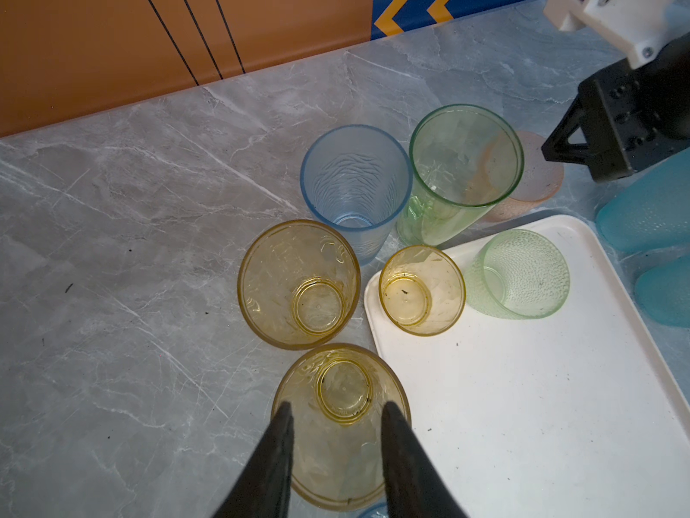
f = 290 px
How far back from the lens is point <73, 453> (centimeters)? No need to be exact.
30 centimeters from the camera.
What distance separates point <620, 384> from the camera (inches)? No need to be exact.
Looks like 12 inches.
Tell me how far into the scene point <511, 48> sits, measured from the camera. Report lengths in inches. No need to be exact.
Close to 16 inches.
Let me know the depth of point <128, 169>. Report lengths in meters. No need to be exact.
That's 0.38 meters.
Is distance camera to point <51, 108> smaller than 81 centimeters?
Yes
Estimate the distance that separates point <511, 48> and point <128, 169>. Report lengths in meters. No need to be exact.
My estimate is 0.56 meters.
